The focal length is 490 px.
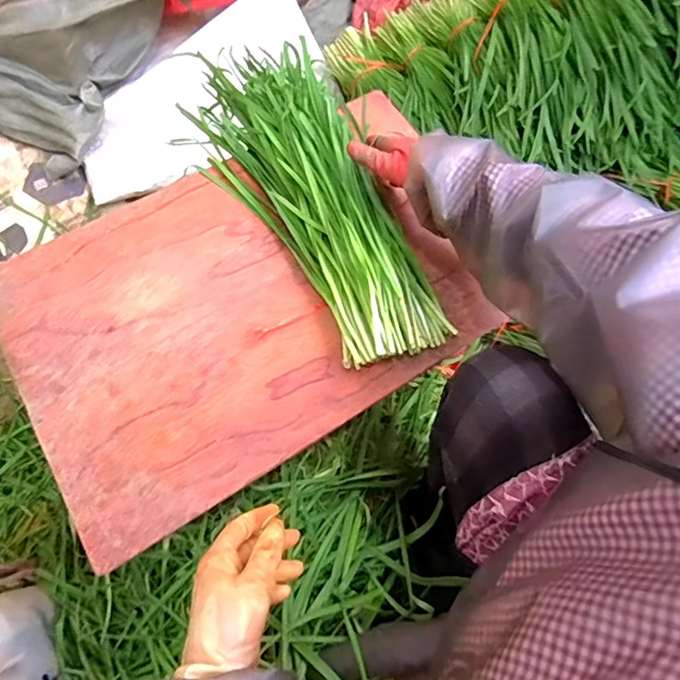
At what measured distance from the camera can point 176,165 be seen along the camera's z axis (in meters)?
1.021

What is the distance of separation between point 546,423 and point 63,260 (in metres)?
0.562

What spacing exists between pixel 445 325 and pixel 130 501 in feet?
1.274

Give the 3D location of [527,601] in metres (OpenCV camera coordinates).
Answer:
(0.114, 0.160, 0.311)

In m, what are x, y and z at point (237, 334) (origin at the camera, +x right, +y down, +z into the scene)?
(-0.119, -0.007, 0.571)

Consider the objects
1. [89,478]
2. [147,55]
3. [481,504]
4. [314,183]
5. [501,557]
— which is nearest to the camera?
[501,557]

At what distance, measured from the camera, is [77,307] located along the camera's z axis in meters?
0.573

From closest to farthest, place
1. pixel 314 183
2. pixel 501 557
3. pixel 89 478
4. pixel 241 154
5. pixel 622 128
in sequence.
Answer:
1. pixel 501 557
2. pixel 89 478
3. pixel 314 183
4. pixel 241 154
5. pixel 622 128

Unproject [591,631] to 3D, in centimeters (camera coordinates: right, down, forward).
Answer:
(12.8, 14.8, 26.1)

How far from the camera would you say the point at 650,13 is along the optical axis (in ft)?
2.727

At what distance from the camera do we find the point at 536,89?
0.854 m

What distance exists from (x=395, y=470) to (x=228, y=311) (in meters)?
0.300

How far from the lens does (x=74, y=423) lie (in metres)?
0.525

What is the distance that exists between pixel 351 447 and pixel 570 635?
0.408 m

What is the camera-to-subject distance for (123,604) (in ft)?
2.067

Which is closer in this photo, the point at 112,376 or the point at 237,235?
the point at 112,376

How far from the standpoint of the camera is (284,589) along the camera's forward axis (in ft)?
1.484

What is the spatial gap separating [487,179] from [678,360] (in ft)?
0.763

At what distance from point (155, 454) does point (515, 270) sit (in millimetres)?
409

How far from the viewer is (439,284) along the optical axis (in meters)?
0.611

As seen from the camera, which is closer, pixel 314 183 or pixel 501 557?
pixel 501 557

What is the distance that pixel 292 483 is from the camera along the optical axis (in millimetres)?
582

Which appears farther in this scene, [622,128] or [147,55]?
[147,55]
